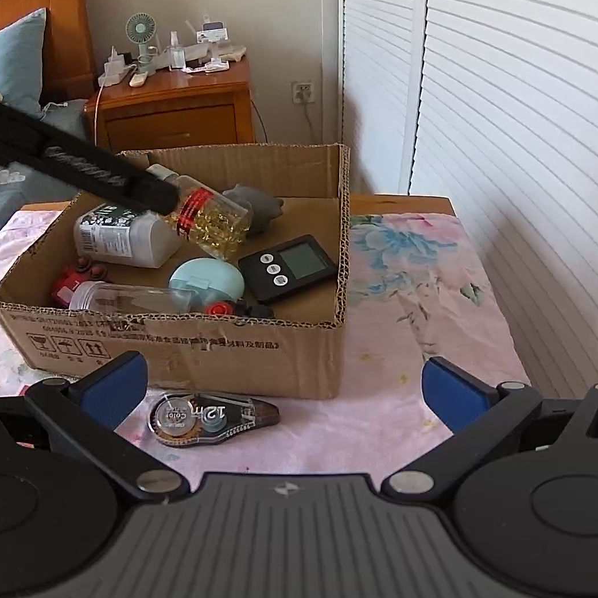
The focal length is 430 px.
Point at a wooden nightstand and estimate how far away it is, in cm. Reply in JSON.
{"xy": [178, 109], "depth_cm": 109.5}
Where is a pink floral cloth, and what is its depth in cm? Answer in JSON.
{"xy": [420, 294], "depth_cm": 34.4}
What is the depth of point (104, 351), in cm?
26.4
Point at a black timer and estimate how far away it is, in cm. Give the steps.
Location: (273, 272)
Opposite edges: (246, 284), (324, 252)
Apparent span = sqrt((324 - 246)^2 + (284 - 252)^2) = 84 px
Physical span ≈ 6.9 cm
Distance from the camera = focal length * physical span / apparent span = 430 * 6.9 / 84 = 35.3 cm
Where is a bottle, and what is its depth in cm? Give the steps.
Location: (206, 218)
Opposite edges: (178, 234), (206, 186)
Apparent span = sqrt((206 - 178)^2 + (234 - 186)^2) = 56 px
Physical span ≈ 4.3 cm
Distance from the camera = focal length * physical span / apparent span = 430 * 4.3 / 56 = 33.0 cm
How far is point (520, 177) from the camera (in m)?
0.449
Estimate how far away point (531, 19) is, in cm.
35.6
